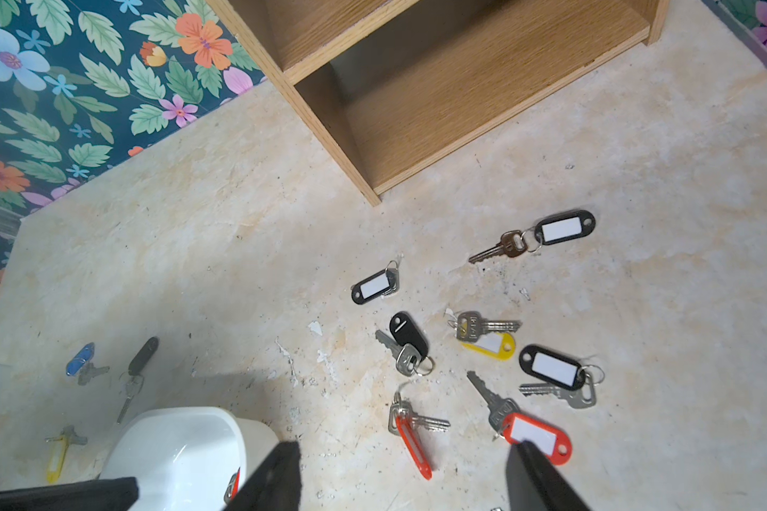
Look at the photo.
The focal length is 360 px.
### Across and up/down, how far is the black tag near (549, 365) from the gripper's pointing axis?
right by 12 cm, down by 10 cm

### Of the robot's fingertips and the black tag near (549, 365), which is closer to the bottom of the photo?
the robot's fingertips

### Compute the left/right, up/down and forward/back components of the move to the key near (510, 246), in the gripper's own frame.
right by 10 cm, down by 5 cm, forward by 23 cm

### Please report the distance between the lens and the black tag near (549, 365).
28 cm

